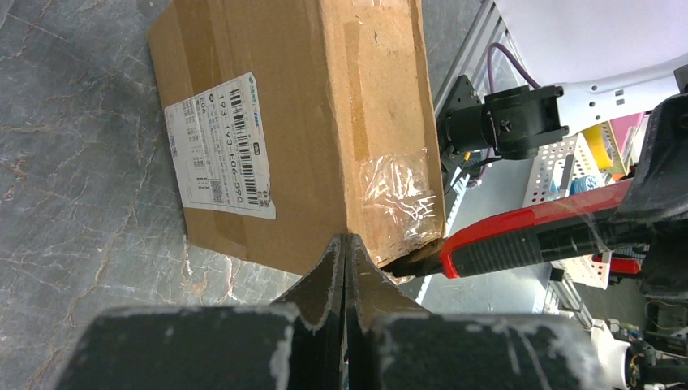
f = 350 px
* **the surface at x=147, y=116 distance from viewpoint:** 10.5 in
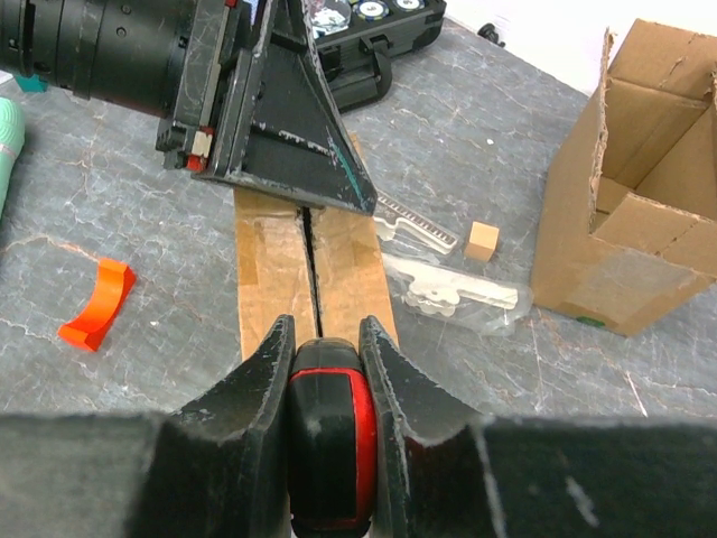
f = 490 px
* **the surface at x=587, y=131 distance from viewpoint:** 16.4 in
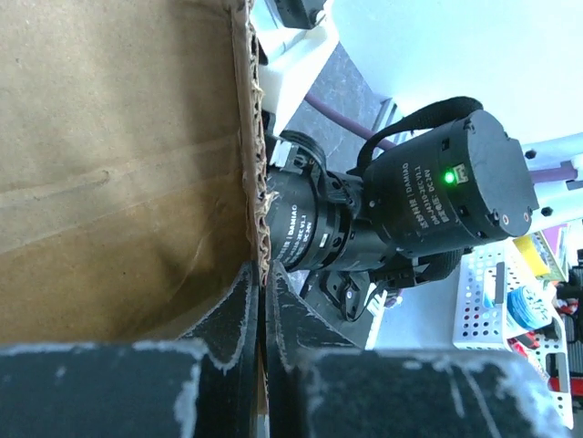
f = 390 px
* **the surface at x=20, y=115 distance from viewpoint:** 4.4 in
